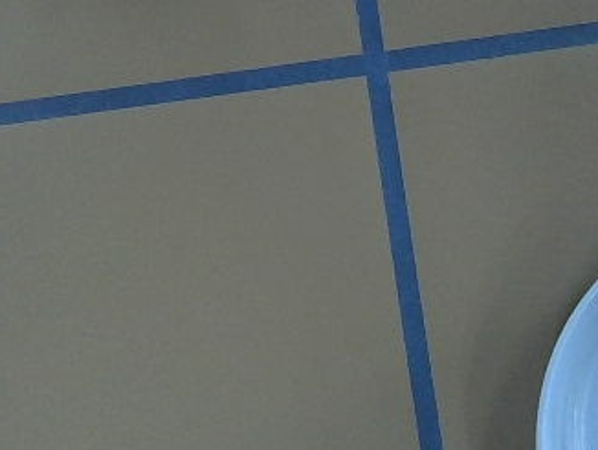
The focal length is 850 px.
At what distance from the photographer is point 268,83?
38.9cm

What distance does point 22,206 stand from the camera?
0.389 metres

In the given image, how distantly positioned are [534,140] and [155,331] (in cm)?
19.3

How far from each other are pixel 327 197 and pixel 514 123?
3.62 inches

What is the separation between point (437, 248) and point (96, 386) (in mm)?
166

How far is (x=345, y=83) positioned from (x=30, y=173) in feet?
0.491

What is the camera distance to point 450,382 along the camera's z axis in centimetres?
38.7

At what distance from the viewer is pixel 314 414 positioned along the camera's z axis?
0.386 metres

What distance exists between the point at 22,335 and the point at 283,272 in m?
0.121

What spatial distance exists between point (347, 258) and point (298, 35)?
0.104 metres

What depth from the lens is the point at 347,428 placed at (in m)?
0.386

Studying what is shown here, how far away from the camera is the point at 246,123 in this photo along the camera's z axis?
389mm

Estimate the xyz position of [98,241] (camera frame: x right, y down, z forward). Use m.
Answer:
(-0.091, 0.007, 0.388)

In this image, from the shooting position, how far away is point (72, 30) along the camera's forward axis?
390 millimetres

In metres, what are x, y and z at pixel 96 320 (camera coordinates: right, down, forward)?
(-0.091, 0.043, 0.388)

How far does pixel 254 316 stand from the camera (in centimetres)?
38.7

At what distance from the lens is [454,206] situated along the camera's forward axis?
38.8 centimetres

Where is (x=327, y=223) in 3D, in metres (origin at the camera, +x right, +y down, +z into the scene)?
(0.013, -0.001, 0.388)
